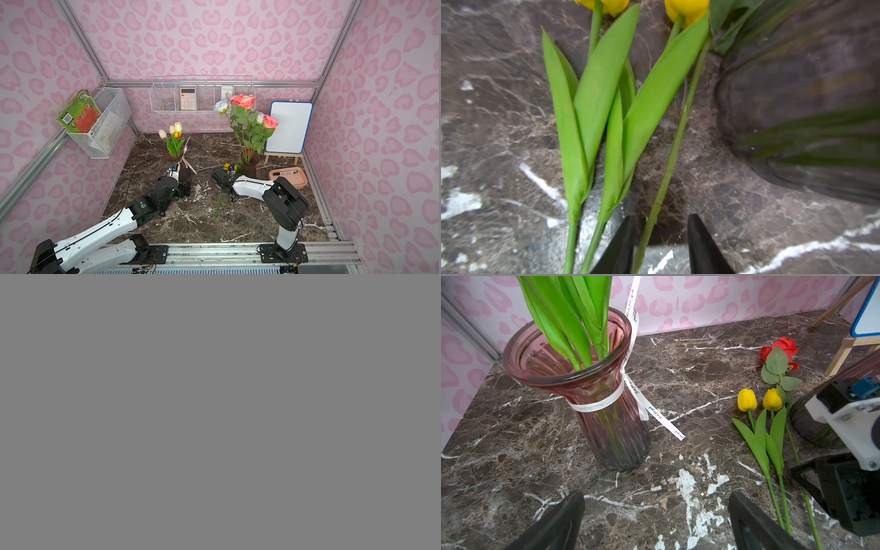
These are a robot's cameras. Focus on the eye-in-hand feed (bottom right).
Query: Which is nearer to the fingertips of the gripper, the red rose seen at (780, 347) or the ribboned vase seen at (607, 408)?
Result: ribboned vase
